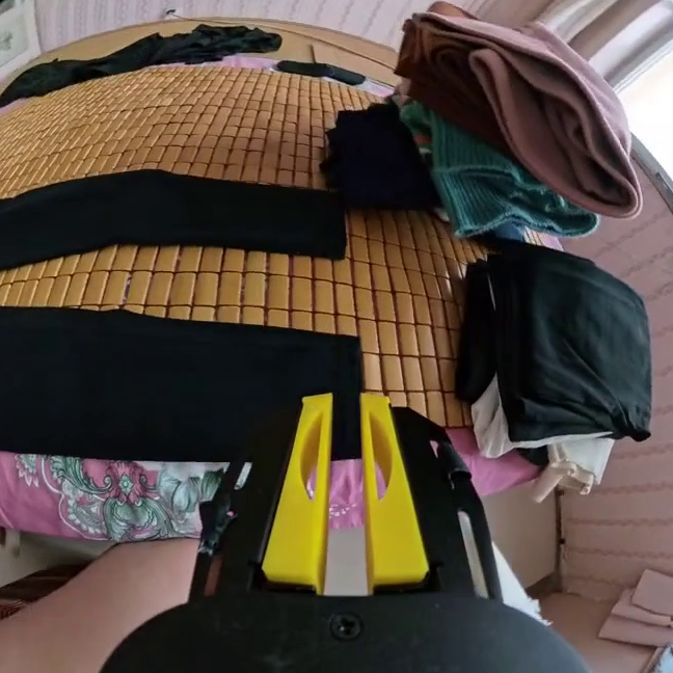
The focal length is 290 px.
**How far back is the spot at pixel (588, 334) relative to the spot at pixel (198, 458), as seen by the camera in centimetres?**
That's about 7.4 centimeters.

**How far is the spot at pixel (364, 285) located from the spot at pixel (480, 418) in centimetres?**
That's roughly 22.0 centimeters.

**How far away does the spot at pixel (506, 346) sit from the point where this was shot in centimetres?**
32.2 centimeters.

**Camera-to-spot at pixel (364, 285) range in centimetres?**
Around 37.5 centimeters.

